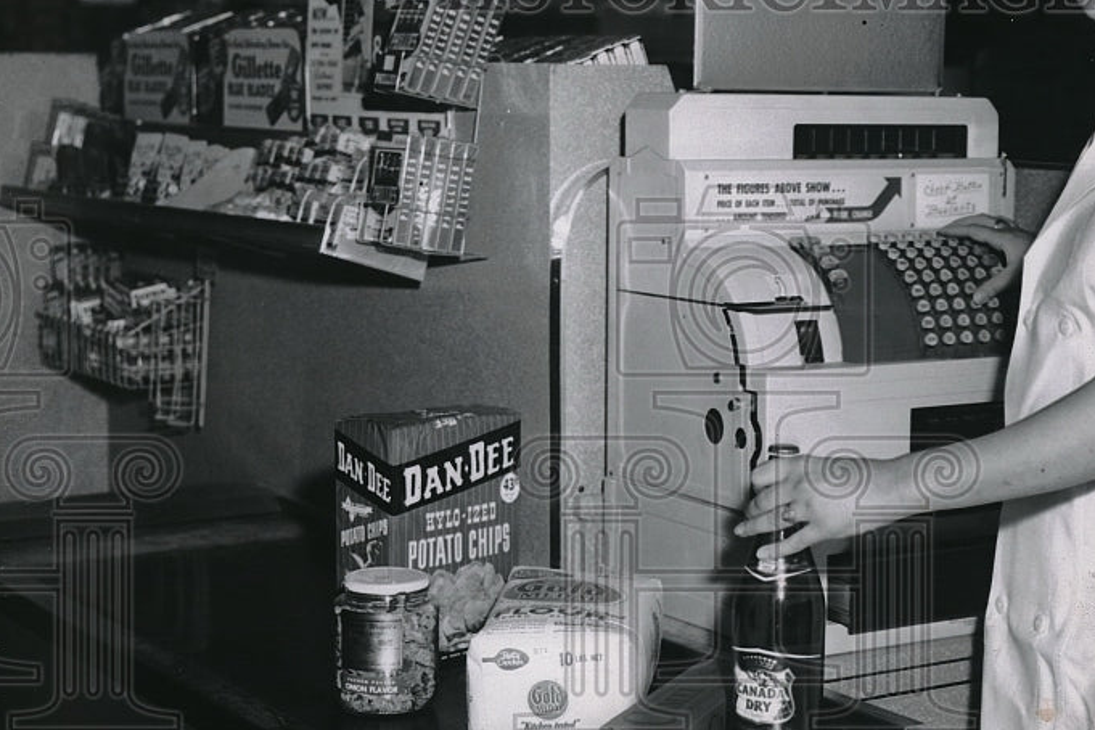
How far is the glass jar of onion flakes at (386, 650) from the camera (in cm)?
195.0
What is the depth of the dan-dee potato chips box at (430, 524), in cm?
214.5
